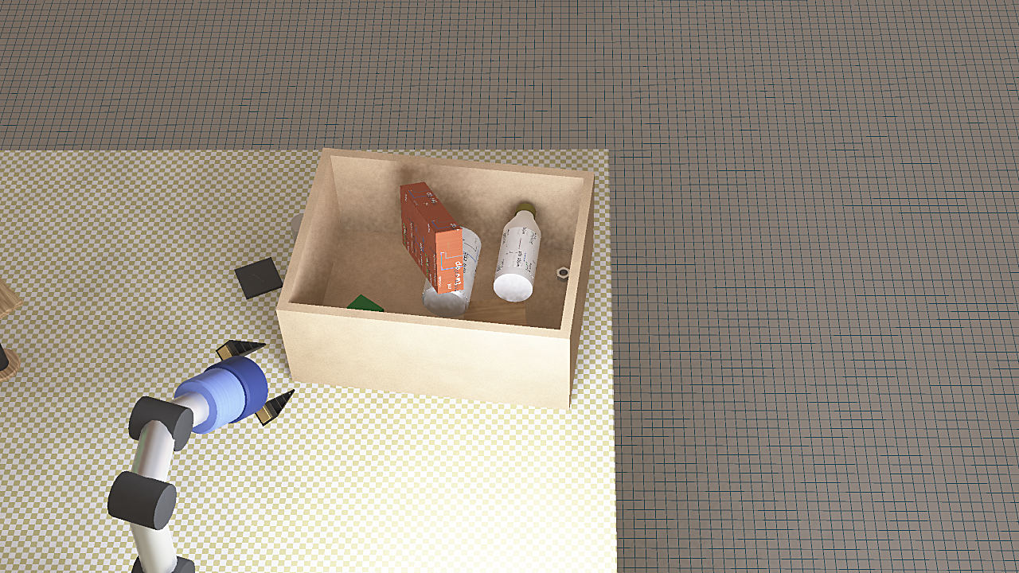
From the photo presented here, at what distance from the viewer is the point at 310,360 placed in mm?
2287

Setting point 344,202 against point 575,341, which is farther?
point 344,202

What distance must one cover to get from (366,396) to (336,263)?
0.248 metres

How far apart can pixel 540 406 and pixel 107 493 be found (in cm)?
60.9

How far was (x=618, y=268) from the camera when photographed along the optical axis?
322.6cm

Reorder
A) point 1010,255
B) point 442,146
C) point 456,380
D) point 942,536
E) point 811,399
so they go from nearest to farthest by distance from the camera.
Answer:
point 456,380
point 942,536
point 811,399
point 1010,255
point 442,146

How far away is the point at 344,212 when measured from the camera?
8.113ft

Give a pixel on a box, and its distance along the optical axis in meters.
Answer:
(432, 237), 2.192 meters

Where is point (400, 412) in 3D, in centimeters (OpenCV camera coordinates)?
(-15.3, 17.8, 229.6)

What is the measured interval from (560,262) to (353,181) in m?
0.334

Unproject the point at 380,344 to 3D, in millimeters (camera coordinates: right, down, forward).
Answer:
(-176, 79, 2229)

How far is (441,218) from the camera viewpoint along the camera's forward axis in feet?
7.265

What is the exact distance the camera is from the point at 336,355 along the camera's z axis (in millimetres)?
2267

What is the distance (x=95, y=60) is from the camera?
3632 mm

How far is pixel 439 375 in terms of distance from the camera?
2269mm

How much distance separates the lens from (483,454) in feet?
7.381

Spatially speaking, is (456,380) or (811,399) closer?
(456,380)

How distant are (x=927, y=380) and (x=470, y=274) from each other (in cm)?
114.8
